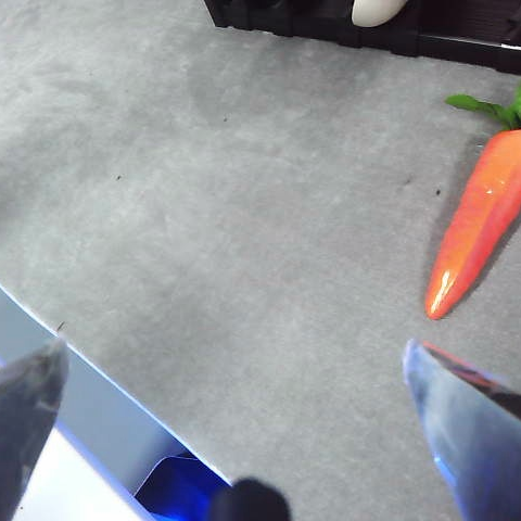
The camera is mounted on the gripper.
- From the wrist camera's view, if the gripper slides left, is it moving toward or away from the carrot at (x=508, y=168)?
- away from
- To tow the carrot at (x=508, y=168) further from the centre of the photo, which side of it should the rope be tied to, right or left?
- right
